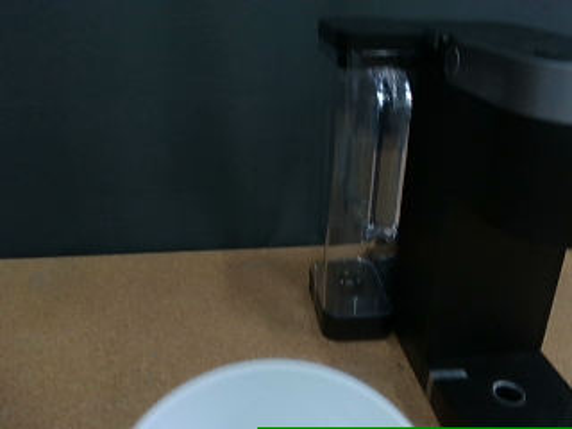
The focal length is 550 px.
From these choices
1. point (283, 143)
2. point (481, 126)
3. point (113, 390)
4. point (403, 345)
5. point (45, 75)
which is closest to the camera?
point (481, 126)

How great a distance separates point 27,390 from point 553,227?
457mm

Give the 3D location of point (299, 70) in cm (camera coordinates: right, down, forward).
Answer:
(0.6, -18.0, 68.6)

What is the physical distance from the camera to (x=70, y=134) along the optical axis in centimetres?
67.1

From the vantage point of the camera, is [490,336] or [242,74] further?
[242,74]

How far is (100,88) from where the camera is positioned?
25.84 inches

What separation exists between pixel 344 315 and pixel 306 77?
1.004 ft

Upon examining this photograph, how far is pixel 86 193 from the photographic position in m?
0.700

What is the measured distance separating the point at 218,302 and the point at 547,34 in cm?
42.7

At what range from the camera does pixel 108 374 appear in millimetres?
521

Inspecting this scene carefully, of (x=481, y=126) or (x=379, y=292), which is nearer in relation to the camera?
(x=481, y=126)

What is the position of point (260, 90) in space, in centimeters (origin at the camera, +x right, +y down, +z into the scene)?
(-4.4, -15.5, 68.8)

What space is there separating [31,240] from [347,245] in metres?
0.427

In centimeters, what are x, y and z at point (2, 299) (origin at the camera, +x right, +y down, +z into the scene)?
(-33.0, 9.6, 62.3)

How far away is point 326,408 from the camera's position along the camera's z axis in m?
0.149

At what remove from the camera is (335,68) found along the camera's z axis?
1.553ft

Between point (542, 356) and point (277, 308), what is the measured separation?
276 millimetres

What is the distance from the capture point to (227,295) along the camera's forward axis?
0.647 metres

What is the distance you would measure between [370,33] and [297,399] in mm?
365

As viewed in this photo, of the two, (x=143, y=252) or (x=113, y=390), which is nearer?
(x=113, y=390)

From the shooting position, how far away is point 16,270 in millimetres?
679

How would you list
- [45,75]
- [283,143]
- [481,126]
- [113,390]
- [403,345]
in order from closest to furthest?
[481,126] < [113,390] < [403,345] < [45,75] < [283,143]

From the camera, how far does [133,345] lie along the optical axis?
1.836 ft
